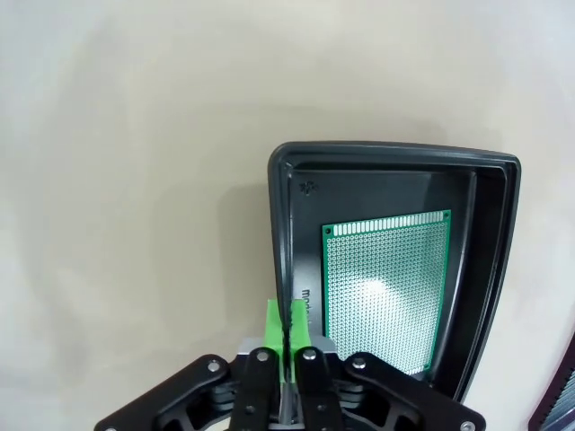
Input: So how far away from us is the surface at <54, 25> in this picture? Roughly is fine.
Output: The camera is 5 in from the surface at <54, 25>.
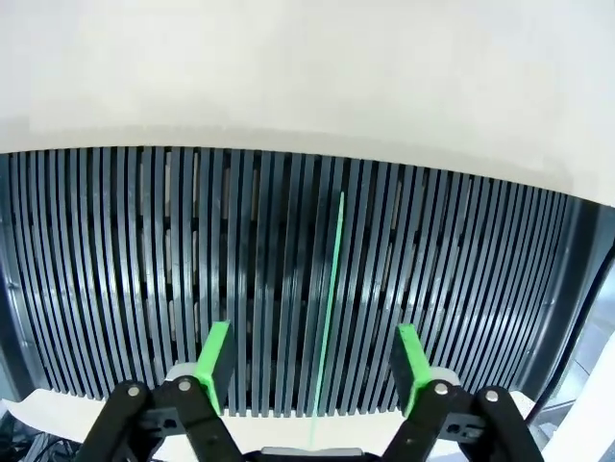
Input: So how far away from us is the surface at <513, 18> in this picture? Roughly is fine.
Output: The camera is 7 in from the surface at <513, 18>.
